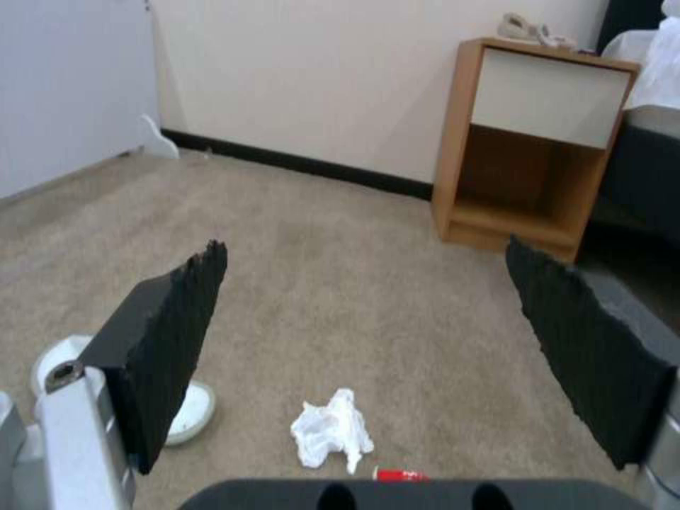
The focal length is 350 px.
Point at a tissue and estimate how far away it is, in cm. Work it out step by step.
Position in the image: (331, 433)
Opposite edges: (297, 449), (365, 424)
Apparent size = sqrt((365 - 297)^2 + (449 - 424)^2) = 72 px
Actual size: about 9.9 cm
Depth = focal length * actual size / apparent size = 350 * 9.9 / 72 = 48.1 cm
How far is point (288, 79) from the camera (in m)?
1.281
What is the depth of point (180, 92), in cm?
136.7
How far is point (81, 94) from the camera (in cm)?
103.3
